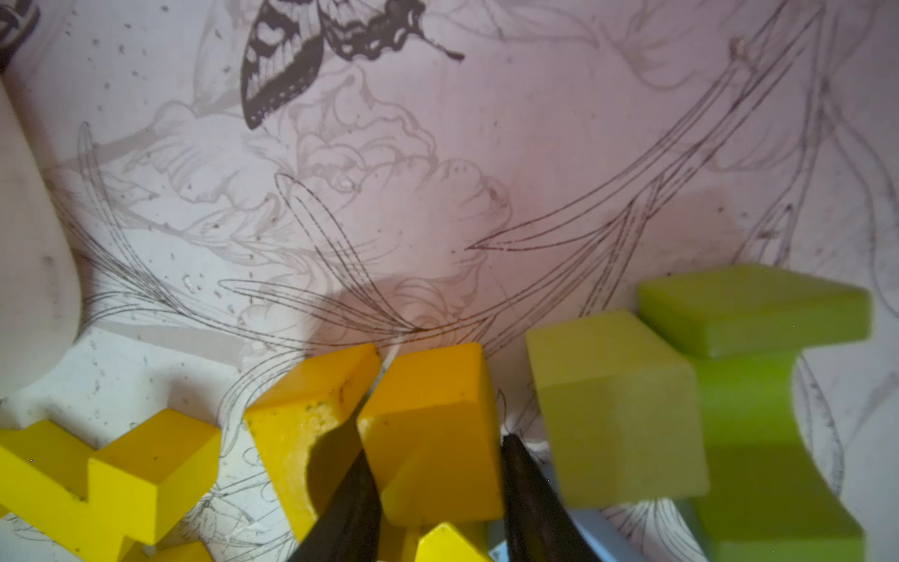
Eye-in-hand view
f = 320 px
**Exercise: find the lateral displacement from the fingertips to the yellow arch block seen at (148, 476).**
93 millimeters to the left

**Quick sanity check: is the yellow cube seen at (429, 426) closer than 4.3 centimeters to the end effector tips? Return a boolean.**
true

